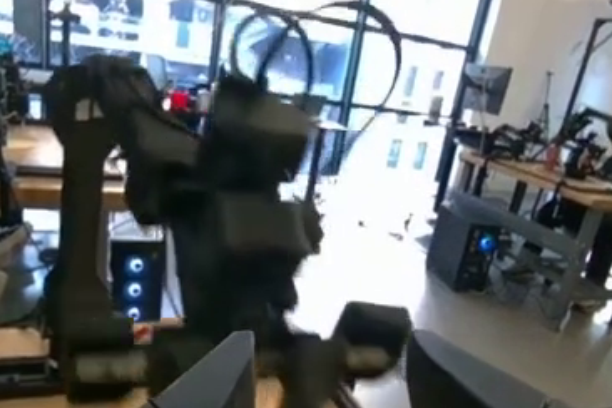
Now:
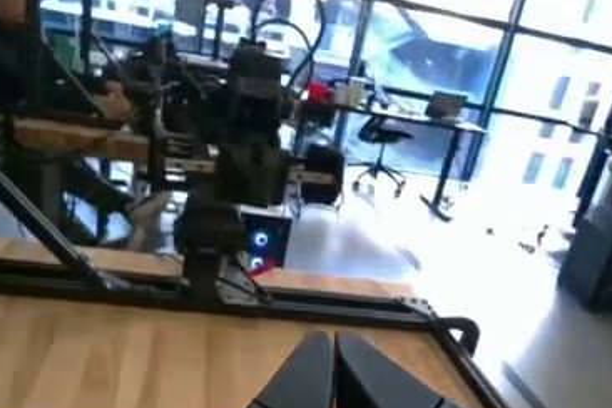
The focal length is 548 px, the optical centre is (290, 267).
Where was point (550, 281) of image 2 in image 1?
[420, 266]
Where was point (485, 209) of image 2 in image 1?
[355, 202]
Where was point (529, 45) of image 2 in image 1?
[377, 42]
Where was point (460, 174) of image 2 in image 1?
[328, 169]
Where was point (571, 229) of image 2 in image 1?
[432, 215]
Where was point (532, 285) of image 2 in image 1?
[405, 271]
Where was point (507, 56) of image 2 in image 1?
[359, 53]
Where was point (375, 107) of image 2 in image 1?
hidden
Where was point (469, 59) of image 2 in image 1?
[325, 51]
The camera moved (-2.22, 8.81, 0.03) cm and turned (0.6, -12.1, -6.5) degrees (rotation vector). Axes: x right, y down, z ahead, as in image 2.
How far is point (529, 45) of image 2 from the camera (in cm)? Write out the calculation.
Match in image 1: (377, 42)
Lens distortion: small
With the camera's turn undone = (377, 42) rotated by (-0.6, 12.1, 6.5) degrees = (528, 53)
Disparity in y = 53 - 45 = 8 px, too small to triangulate
Estimated depth ≈ 473.7 cm
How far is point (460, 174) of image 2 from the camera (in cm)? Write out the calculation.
Match in image 1: (328, 169)
Lens distortion: small
With the camera's turn undone = (328, 169) rotated by (-0.6, 12.1, 6.5) degrees = (459, 183)
Disparity in y = 183 - 174 = 9 px, too small to triangulate
Estimated depth ≈ 490.8 cm
